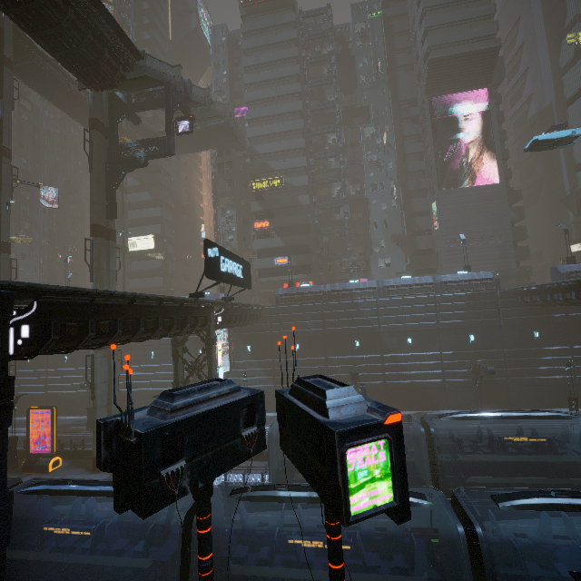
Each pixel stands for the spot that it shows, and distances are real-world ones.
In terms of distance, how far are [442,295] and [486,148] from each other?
3013 cm

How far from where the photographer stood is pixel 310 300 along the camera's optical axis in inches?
1315

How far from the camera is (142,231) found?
1961 inches

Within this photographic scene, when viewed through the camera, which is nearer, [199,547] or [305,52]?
[199,547]

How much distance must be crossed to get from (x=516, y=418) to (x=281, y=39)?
57.5 m

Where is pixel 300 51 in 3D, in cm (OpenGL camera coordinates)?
(173, 3973, -4825)

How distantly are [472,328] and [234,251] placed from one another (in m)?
33.8

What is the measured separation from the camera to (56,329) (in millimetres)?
8820

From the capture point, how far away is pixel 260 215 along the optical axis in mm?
45000

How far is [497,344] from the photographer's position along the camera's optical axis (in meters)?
29.8

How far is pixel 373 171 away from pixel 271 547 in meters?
47.0

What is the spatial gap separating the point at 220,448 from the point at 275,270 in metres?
39.0

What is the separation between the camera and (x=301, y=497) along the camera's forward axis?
30.6 feet

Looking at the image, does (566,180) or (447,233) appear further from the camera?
(566,180)

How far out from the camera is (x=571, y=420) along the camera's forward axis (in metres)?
24.2

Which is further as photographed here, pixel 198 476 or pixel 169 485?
pixel 198 476

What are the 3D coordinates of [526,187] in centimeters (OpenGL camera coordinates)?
(5241, 2292, -6462)

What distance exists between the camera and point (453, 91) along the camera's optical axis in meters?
42.9

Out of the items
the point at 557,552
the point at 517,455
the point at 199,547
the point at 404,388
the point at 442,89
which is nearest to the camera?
the point at 199,547

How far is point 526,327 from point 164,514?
113 ft

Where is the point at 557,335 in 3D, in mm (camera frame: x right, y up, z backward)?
(26660, -4481, -28969)

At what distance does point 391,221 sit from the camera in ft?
146

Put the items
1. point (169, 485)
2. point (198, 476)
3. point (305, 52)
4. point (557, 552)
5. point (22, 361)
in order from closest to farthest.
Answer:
point (169, 485) < point (198, 476) < point (557, 552) < point (22, 361) < point (305, 52)
